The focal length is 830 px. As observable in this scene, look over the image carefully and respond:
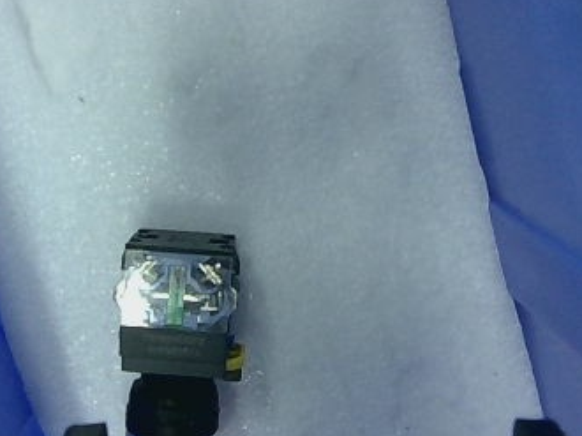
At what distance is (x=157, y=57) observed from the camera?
263 mm

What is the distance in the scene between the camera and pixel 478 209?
0.905 ft

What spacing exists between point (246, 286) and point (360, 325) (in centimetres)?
4.1

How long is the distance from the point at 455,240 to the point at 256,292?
0.07m

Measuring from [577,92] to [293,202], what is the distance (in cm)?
11.2

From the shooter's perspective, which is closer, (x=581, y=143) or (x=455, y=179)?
(x=581, y=143)

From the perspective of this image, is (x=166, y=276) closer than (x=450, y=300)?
Yes

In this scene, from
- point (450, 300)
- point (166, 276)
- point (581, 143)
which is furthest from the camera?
point (450, 300)

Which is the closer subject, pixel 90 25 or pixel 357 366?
pixel 90 25

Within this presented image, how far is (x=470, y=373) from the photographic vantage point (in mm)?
287

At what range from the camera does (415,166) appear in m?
0.27

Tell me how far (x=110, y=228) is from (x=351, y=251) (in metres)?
0.08

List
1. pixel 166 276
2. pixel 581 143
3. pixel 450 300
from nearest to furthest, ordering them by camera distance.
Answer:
pixel 581 143, pixel 166 276, pixel 450 300

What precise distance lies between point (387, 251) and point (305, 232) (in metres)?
0.03

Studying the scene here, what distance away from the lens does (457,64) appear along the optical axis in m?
0.27

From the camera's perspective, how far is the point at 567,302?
226mm

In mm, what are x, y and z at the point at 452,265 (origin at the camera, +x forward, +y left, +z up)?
(279, -54, -16)

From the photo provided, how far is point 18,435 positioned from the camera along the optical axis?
27.4 cm

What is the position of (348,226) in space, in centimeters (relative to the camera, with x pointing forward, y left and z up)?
(27.5, -1.9, -0.3)

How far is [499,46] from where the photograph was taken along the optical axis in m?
0.22

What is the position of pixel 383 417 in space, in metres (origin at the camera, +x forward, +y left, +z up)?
(0.289, -0.032, -0.068)

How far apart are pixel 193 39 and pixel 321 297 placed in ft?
0.31

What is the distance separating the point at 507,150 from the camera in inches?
9.52
